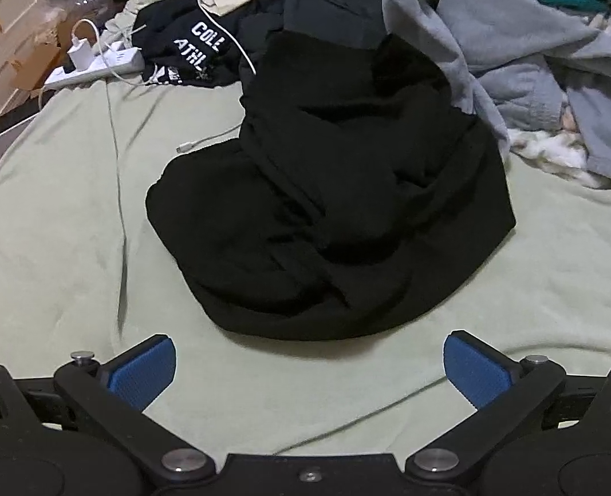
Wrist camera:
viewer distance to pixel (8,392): 6.8 cm
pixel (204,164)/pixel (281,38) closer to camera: pixel (204,164)
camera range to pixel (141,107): 68.0 cm
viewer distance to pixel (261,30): 65.0 cm
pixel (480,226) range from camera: 47.0 cm
